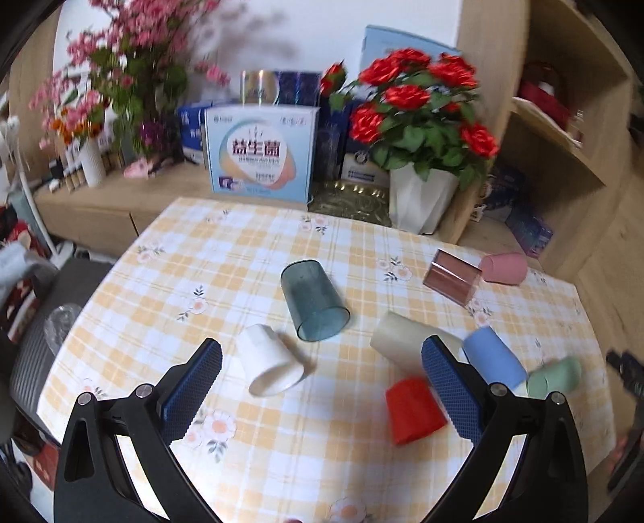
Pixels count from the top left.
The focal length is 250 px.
Estimate the camera's range to the red cup at (415, 410). It may not be in the frame, in which case answer not visible. -> The depth is 21 cm.
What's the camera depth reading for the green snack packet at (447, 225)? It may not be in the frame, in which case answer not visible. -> not visible
Depth reading at the spot at (372, 417)? -> Depth: 25 cm.
Distance of the spot at (440, 296) relative to the spot at (153, 379)? -> Best guess: 46 cm.
Where in the image can you see a white cup? It may not be in the frame, in which case answer not visible. -> (270, 364)
